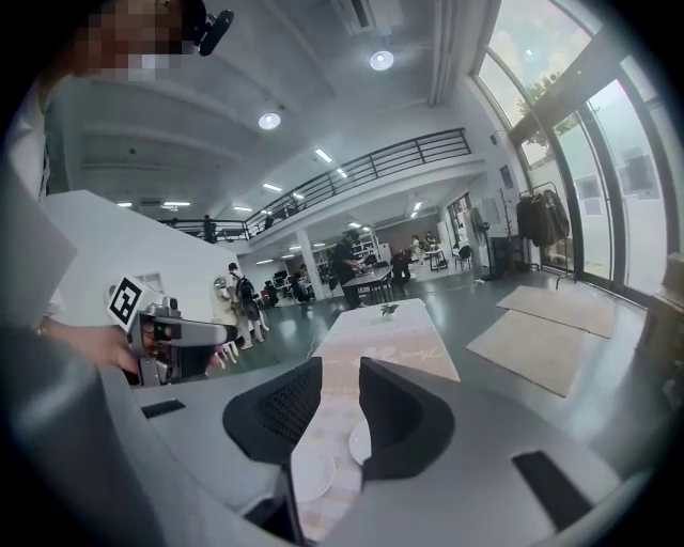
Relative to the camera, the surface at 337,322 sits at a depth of one hundred six centimetres.
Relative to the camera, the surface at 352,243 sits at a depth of two hundred eighty-four centimetres.
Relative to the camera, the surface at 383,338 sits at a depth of seventy-two centimetres.
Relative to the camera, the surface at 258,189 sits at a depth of four hundred fifty-three centimetres.
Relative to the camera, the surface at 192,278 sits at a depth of two hundred twenty-one centimetres.
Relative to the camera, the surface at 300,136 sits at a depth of three hundred thirty-five centimetres.
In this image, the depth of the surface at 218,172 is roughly three hundred sixty-eight centimetres.
